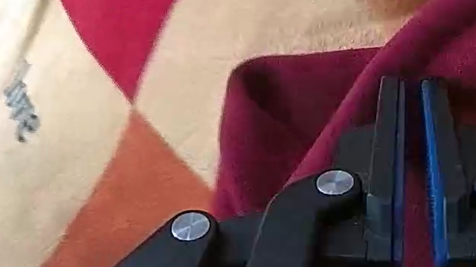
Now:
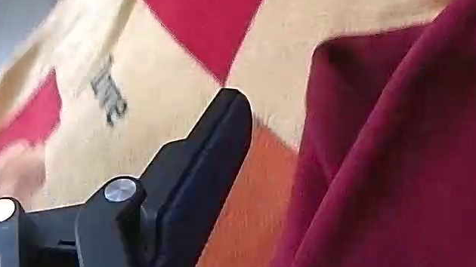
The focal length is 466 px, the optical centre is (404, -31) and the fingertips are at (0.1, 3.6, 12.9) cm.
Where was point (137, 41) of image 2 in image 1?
[52, 45]
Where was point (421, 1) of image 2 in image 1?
[360, 9]
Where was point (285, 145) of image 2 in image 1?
[199, 180]
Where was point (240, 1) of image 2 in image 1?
[158, 3]
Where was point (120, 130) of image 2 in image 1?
[30, 150]
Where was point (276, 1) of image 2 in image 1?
[197, 3]
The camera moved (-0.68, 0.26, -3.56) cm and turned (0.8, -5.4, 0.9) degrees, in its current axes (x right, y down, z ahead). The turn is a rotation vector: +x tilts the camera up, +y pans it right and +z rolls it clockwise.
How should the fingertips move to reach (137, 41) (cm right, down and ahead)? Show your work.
Match in image 1: (52, 45)
Lens distortion: too large to triangulate
Depth ≈ 24.6 cm
Right of the camera ≈ -16.1 cm
Down from the camera ≈ 4.4 cm
From the fingertips = (right, down, depth) − fingertips = (-16.1, 4.4, 24.6) − (0.1, 3.6, 12.9) = (-16.2, 0.8, 11.7) cm
Would the fingertips close on that exact spot? no
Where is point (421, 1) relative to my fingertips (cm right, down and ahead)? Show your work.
Match in image 1: (360, 9)
Lens distortion: small
With the camera's turn undone = (360, 9) rotated by (-0.8, 5.4, -0.9) degrees = (405, 16)
Shift in x = 405 − 421 = -16 px
Pixels from centre = 405 − 404 = 1 px
Depth = (focal length × move right − pixels from centre × move ahead) / shift = (466 × (-0.68) − 1 × (-3.56)) / (-16) = (-316.88 − (-3.56)) / (-16) = -313.32 / (-16) = 19.6 cm
Right of the camera = (x − centre x) × depth / focal length = (421 − 404) × 19.6 / 466 = 0.7 cm
Down from the camera = (y − centre y) × depth / focal length = (1 − (-31)) × 19.6 / 466 = 1.3 cm
From the fingertips = (right, down, depth) − fingertips = (0.7, 1.3, 19.6) − (0.1, 3.6, 12.9) = (0.6, -2.3, 6.7) cm
Would the fingertips close on that exact spot? no
